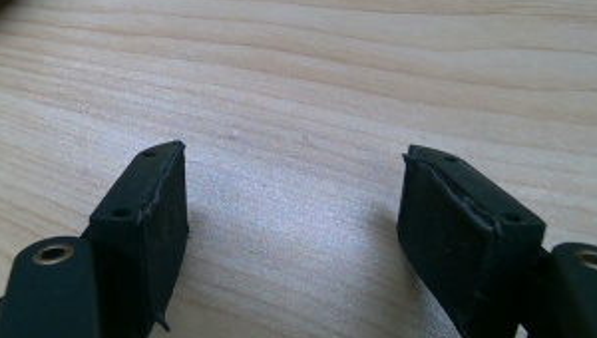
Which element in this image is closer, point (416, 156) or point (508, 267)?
point (508, 267)

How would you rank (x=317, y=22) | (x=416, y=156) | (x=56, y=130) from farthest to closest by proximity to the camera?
(x=317, y=22), (x=56, y=130), (x=416, y=156)

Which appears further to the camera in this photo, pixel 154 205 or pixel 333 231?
pixel 333 231

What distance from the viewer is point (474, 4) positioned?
5.98 inches

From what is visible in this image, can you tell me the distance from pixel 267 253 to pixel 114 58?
7.8 cm

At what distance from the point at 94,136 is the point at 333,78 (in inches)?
2.80

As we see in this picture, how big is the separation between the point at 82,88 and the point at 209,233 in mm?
61

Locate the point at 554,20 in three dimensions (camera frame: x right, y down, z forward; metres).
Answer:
(0.084, -0.049, 0.151)

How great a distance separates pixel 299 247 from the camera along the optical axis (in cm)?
10.5

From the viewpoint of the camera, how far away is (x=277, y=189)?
0.112 metres

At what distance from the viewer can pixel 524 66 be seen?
139mm

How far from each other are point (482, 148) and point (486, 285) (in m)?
0.061

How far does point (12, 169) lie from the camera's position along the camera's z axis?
0.352 feet

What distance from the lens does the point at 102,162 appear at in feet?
0.364

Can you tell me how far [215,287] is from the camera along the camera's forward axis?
0.098 metres

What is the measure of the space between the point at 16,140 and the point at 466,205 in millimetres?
112

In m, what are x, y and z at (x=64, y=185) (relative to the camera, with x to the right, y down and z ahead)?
(-0.061, 0.004, 0.106)

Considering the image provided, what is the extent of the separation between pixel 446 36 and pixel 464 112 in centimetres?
3.0

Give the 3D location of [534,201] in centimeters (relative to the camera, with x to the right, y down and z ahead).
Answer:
(6.0, 0.8, 11.6)

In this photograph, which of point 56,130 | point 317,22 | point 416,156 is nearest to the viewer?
point 416,156

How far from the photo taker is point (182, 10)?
0.461 ft

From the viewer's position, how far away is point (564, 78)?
0.139 meters
